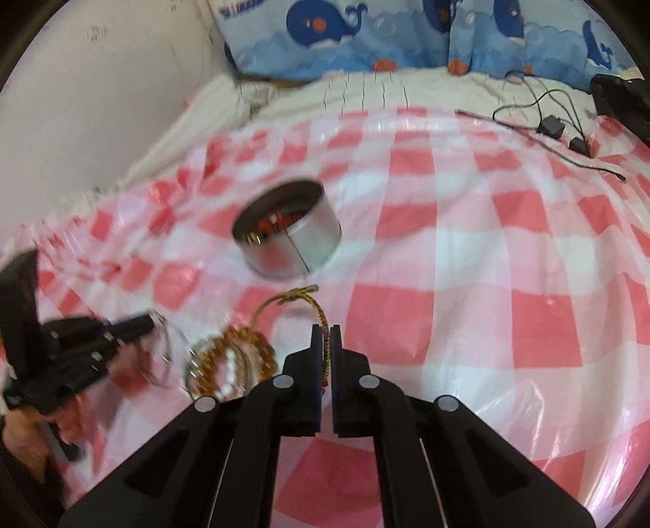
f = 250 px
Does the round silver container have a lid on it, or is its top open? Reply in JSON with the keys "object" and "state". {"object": "round silver container", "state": "open"}
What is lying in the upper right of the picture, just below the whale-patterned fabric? It is a thin black cable with small black blocks attached to it.
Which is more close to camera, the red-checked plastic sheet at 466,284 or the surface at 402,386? the surface at 402,386
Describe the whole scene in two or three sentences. A black gripper reaches over a shiny red-and-white checked plastic sheet, with a gold-coloured band by its jaws and a cluster of bangles and beaded jewellery nearby. A round silver container sits further back, and a hand with a second black gripper-like device is at the left. Behind the sheet are pale bedding, blue fabric with whales on it and a black cable.
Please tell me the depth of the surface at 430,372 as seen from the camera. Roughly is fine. 12 centimeters
